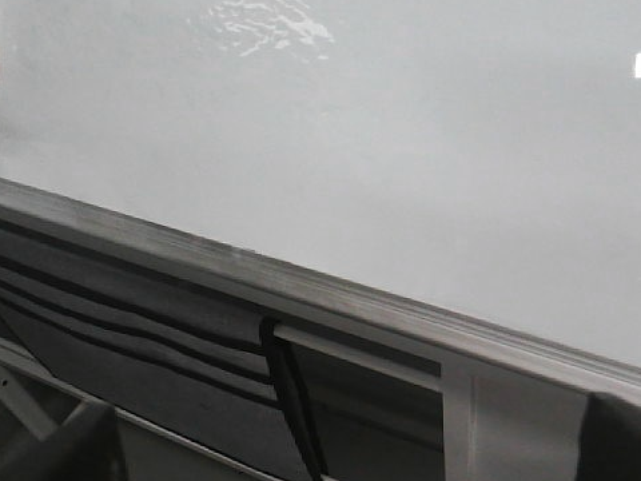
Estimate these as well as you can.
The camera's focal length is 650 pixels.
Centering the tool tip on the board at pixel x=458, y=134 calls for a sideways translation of 2 inches to the right.
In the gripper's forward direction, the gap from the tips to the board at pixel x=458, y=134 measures 8 inches.
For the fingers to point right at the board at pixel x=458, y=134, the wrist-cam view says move up.
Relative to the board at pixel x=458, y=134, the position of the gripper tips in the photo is lower.
